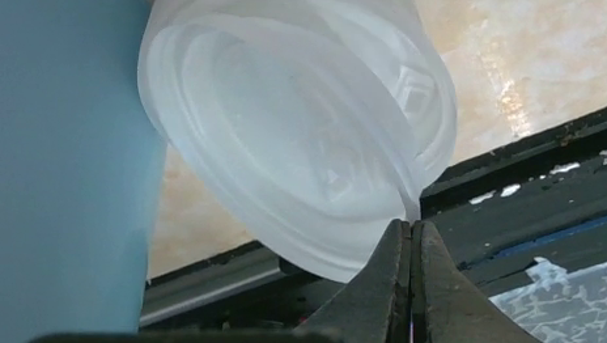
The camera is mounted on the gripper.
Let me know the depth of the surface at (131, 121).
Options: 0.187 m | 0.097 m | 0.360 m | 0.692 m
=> 0.187 m
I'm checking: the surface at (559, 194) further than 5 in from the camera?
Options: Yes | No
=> Yes
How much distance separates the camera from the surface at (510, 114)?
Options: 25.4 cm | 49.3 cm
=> 25.4 cm
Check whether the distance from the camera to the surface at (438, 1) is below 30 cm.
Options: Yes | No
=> Yes
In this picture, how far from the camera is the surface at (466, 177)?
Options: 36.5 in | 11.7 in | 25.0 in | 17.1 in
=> 11.7 in
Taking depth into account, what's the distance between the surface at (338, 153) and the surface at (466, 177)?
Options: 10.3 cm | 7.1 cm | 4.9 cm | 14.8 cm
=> 14.8 cm
